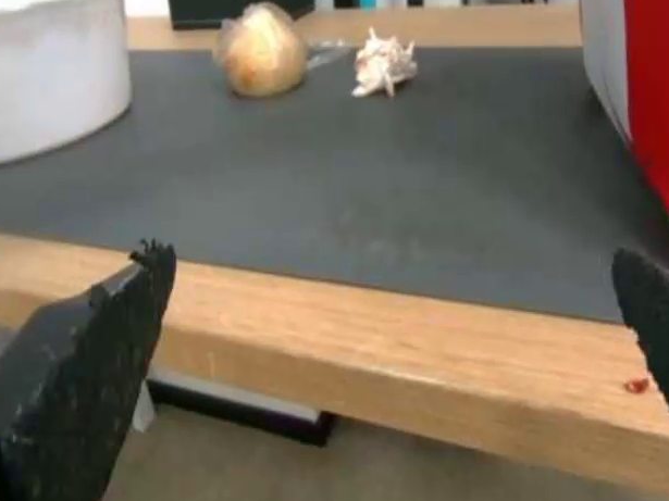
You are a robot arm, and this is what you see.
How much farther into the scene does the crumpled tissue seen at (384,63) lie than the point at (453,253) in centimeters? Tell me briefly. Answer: Approximately 20.1 cm.
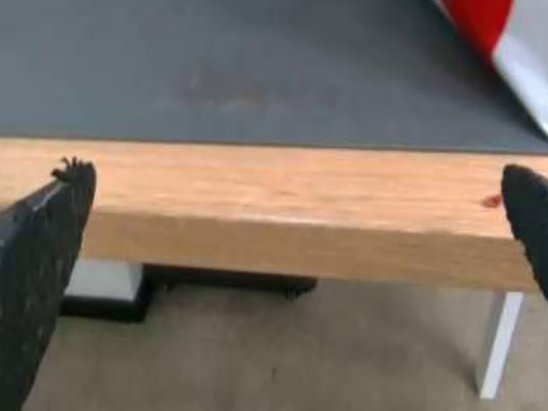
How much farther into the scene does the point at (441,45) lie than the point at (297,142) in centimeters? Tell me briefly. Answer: Approximately 7.4 cm.
